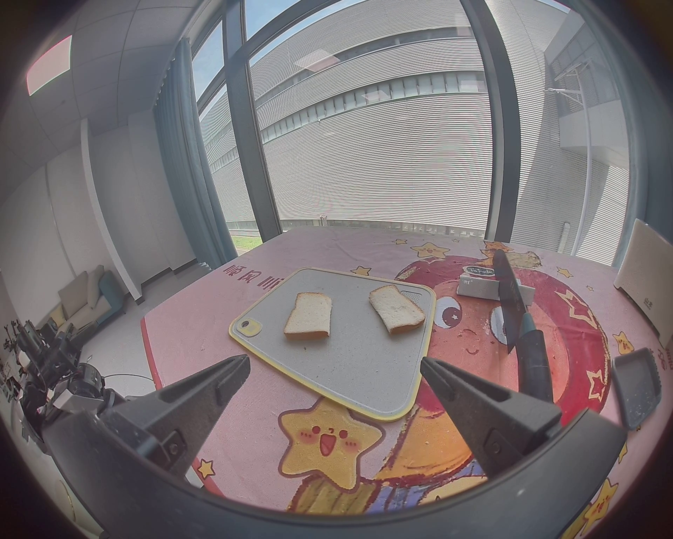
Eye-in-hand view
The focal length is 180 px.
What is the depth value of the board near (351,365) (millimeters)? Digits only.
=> 171
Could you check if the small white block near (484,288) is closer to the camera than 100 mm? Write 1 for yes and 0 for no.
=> 0
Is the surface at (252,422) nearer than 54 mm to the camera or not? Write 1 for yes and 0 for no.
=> 0
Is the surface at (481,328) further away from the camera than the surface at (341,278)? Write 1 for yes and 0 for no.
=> 0
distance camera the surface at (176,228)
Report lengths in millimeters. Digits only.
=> 2413
